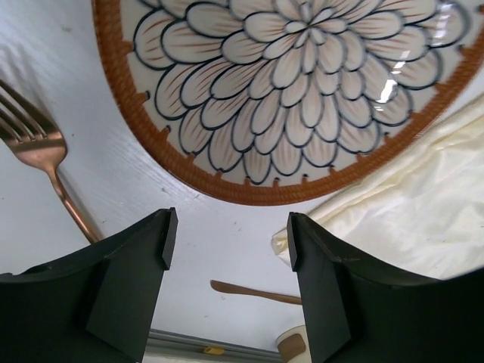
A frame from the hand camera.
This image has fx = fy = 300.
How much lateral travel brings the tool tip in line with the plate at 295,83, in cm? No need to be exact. right by 4 centimetres
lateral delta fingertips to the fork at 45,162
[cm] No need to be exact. left by 10 centimetres
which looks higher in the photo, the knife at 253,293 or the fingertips the fingertips
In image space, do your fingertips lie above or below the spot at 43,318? above
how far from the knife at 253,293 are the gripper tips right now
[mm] 238 millimetres
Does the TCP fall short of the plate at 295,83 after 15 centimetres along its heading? no
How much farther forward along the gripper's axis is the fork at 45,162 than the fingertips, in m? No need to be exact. 0.03 metres
